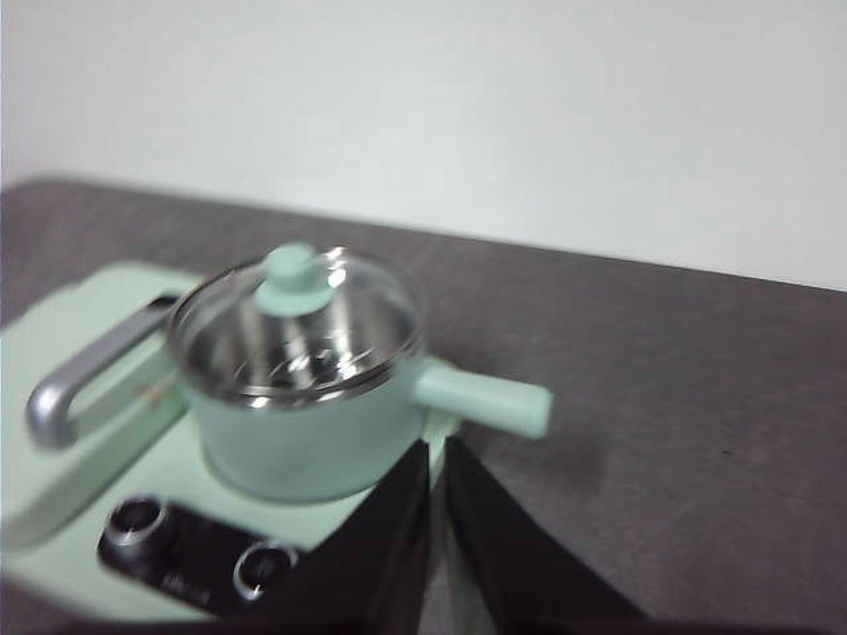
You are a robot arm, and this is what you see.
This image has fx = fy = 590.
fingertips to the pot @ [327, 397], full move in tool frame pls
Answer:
5.8 centimeters left / 8.5 centimeters down / 17.9 centimeters forward.
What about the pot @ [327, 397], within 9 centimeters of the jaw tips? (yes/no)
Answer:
No.
